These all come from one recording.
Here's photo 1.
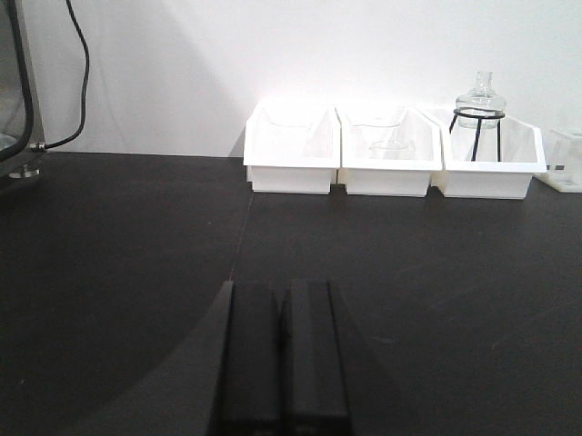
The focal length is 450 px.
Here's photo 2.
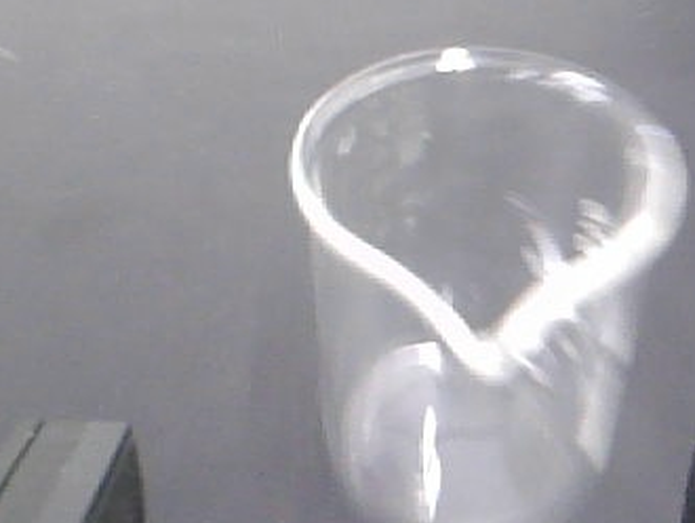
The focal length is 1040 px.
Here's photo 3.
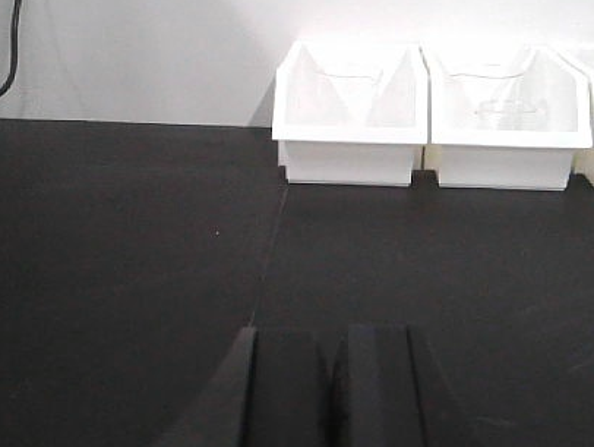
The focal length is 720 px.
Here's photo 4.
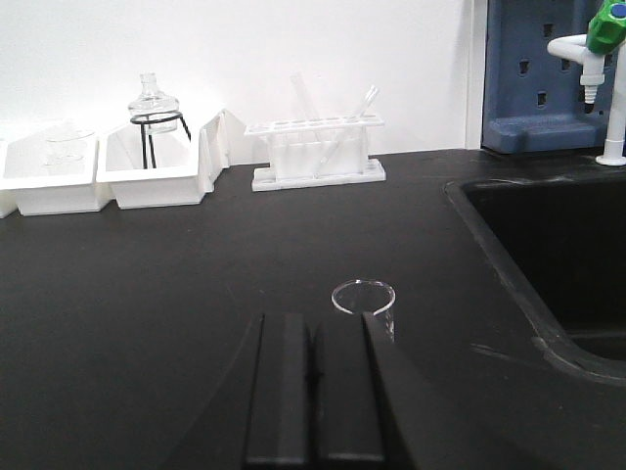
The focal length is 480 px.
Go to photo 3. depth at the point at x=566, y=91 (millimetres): 716
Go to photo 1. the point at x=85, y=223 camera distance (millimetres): 612
